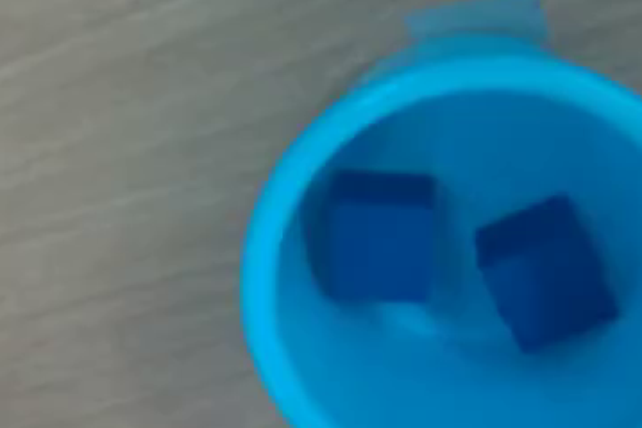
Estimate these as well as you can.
Viewing this photo upside down, on which side of the blue cup at pixel (421, 400) does the dark blue cube at pixel (539, 262) appear: right or left? left
To photograph it on a seamless paper sweep, which of the dark blue cube at pixel (539, 262) or the blue cup at pixel (421, 400) would need the longer sheet? the blue cup
Which would be the incorrect pick if the instruction was 'take the one on the right in this view', the dark blue cube at pixel (539, 262) or the blue cup at pixel (421, 400)? the blue cup
Should a claim that the dark blue cube at pixel (539, 262) takes up more space than the blue cup at pixel (421, 400) be corrected? yes
